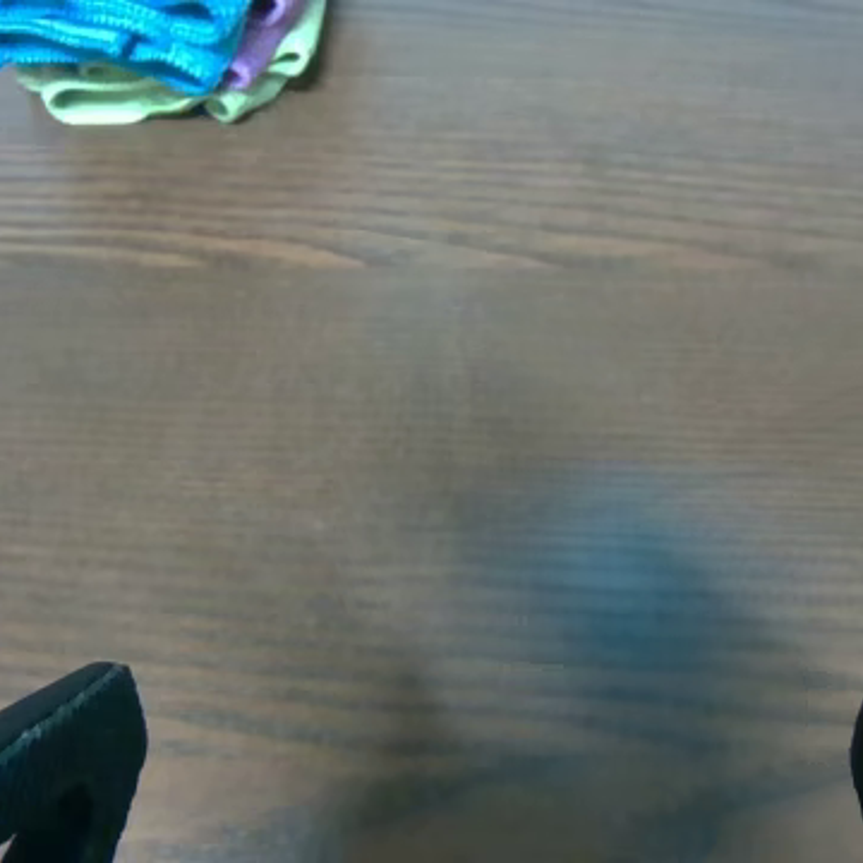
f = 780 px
Operator: If the lime-green cloth at pixel (94, 94) were moved to the right, would it end up farther from the gripper? Write 1 for yes and 0 for no.
Robot: 0
Operator: As pictured, are the gripper fingers to the left or the right of the purple cloth at pixel (243, 73)?
Robot: Right.
